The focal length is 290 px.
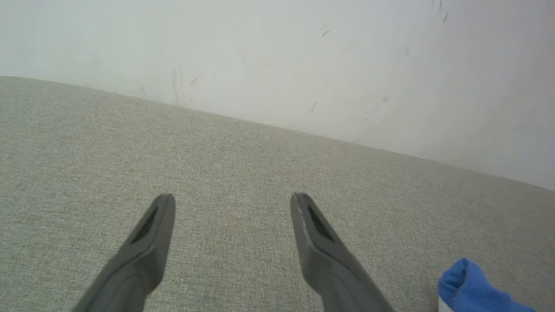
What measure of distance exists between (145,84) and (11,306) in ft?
1.502

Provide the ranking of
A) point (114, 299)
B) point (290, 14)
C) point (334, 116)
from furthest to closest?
point (334, 116), point (290, 14), point (114, 299)

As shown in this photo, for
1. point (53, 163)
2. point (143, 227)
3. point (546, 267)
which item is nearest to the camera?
point (143, 227)

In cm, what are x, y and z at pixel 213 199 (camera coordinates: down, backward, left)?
(3.9, -25.4, 5.6)

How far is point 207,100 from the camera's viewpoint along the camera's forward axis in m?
0.558

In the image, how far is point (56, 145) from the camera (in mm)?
259

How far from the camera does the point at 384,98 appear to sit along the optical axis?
58.5cm

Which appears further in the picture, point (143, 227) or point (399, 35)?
point (399, 35)

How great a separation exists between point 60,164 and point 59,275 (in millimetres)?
116

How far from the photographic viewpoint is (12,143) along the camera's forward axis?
0.245 meters

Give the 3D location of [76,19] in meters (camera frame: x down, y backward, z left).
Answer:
(-0.233, -0.459, 0.340)

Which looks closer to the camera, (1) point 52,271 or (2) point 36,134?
(1) point 52,271

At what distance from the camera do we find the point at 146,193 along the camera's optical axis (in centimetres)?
23.7

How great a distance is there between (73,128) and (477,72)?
0.654 meters

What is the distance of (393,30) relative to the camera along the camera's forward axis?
51.6cm

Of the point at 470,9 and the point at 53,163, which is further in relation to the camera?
the point at 470,9

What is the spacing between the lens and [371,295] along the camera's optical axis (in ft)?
0.217

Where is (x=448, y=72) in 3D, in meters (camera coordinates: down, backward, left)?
(-0.151, -0.566, -0.308)

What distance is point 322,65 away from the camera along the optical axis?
0.539 meters

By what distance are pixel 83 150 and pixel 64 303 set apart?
157mm

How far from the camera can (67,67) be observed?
50.1 cm

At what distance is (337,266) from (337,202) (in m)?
0.232

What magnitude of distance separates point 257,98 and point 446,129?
0.389m
